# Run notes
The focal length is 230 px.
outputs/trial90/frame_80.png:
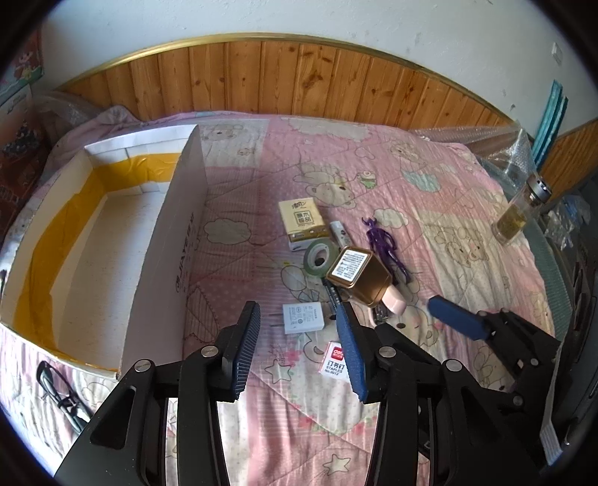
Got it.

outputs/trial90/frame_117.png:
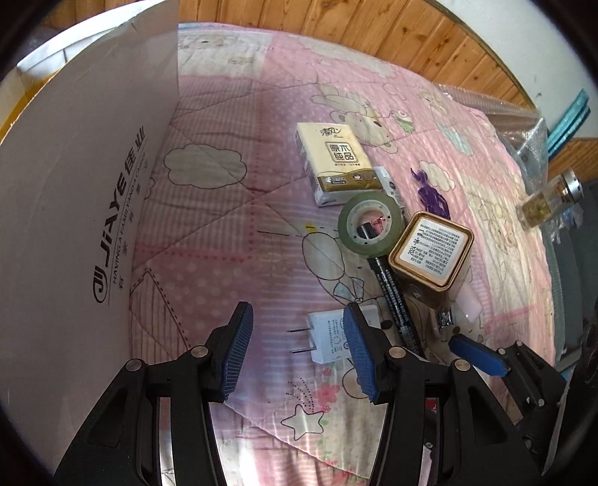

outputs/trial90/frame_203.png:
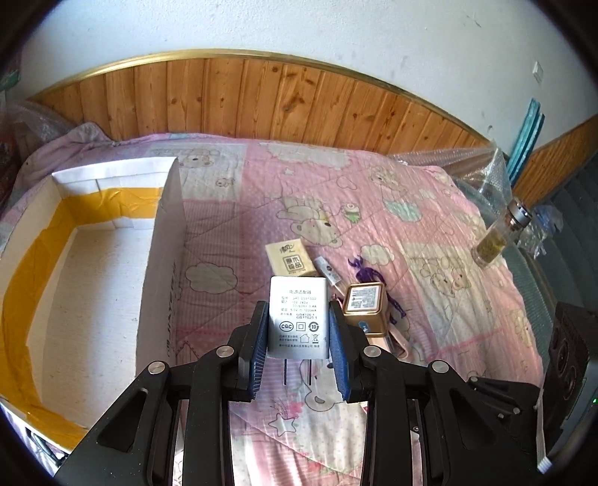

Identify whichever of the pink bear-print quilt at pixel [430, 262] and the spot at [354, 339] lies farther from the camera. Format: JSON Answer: {"result": "pink bear-print quilt at pixel [430, 262]"}
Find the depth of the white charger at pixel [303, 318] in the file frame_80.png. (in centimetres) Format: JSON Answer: {"result_cm": 23.6}
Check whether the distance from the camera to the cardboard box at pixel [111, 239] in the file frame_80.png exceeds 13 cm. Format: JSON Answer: {"result": true}
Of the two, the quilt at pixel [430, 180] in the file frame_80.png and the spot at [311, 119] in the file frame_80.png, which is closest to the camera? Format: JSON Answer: {"result": "quilt at pixel [430, 180] in the file frame_80.png"}
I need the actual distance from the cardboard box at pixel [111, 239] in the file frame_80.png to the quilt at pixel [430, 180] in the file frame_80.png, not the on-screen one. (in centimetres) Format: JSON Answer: {"result_cm": 64.6}
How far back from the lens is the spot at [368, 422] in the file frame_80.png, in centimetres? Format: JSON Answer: {"result_cm": 18.8}
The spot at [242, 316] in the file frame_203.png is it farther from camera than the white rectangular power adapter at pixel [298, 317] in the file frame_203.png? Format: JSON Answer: {"result": true}
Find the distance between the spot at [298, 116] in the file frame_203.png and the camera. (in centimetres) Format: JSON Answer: {"result_cm": 52.4}
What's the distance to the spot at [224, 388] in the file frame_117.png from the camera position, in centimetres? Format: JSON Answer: {"result_cm": 6.6}
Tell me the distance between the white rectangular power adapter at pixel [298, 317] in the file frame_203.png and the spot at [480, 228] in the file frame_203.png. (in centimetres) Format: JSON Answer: {"result_cm": 70.9}
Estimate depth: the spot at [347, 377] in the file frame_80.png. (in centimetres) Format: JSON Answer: {"result_cm": 21.8}
